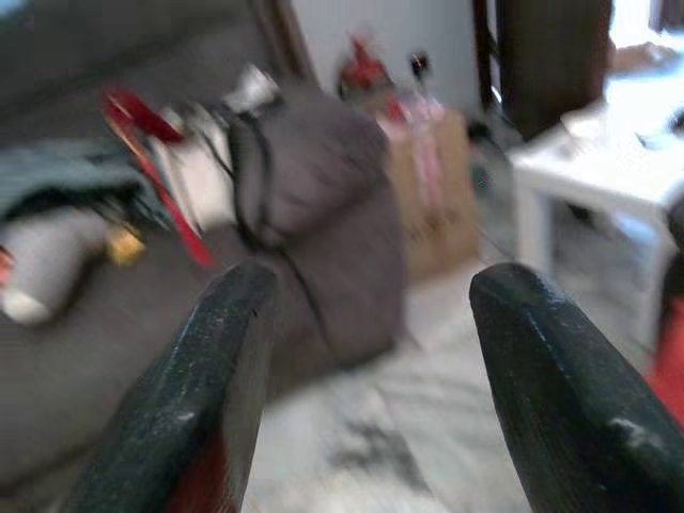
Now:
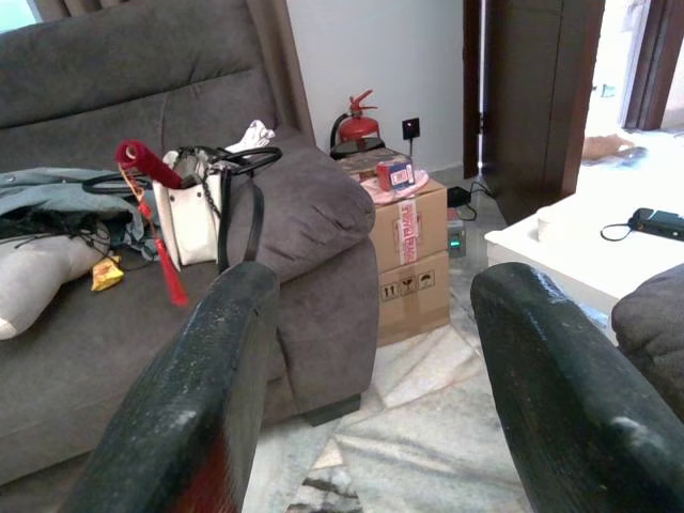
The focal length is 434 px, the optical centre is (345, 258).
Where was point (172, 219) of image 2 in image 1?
[183, 183]
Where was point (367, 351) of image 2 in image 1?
[396, 295]
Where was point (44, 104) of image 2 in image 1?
[39, 82]
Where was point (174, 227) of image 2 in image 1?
[186, 190]
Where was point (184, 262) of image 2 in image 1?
[201, 224]
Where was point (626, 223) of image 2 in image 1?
[667, 130]
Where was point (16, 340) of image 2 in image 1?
[52, 319]
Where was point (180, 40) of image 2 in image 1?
out of view
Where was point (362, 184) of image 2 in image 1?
[375, 125]
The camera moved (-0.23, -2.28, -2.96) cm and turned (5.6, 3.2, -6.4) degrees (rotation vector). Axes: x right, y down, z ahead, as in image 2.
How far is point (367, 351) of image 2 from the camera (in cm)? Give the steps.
Match in image 1: (396, 295)
Lens distortion: small
Without the rotation = (396, 295) rotated by (-5.6, -3.2, 6.4) degrees = (365, 342)
Parallax in y = 342 - 351 = -9 px, too small to triangulate
Estimated depth ≈ 92.1 cm
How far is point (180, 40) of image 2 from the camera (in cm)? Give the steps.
Match in image 1: out of view, so can't triangulate
Estimated depth ≈ 105.6 cm
